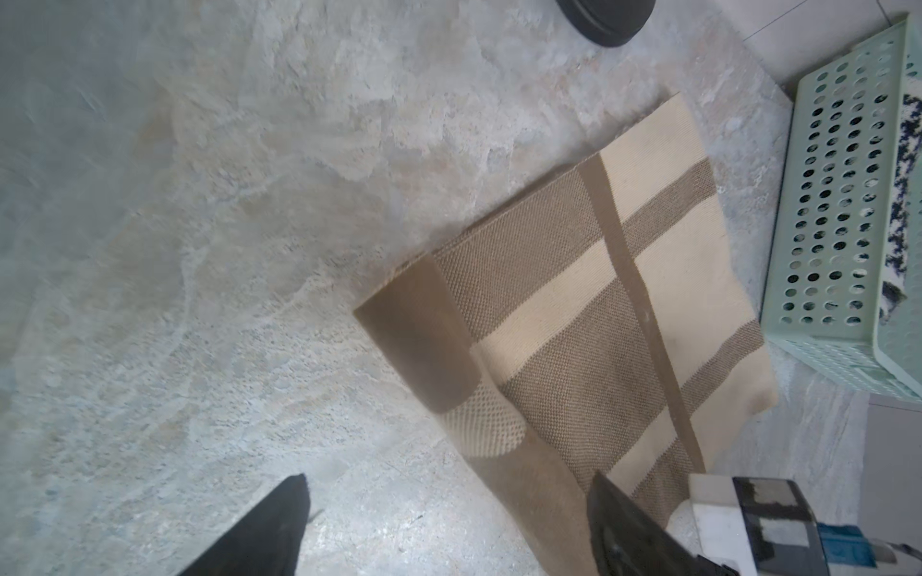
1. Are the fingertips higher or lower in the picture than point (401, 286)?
lower
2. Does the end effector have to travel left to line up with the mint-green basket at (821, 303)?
no
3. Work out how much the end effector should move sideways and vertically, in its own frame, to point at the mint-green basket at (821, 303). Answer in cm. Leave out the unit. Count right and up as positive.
(36.2, -5.7)
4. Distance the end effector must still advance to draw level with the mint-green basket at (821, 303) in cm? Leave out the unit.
21.6
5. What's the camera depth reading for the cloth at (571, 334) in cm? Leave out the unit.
23.7
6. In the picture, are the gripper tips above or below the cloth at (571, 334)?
below
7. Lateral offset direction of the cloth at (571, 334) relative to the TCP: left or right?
right
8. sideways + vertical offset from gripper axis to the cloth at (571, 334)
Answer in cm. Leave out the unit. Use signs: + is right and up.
(8.9, -4.2)
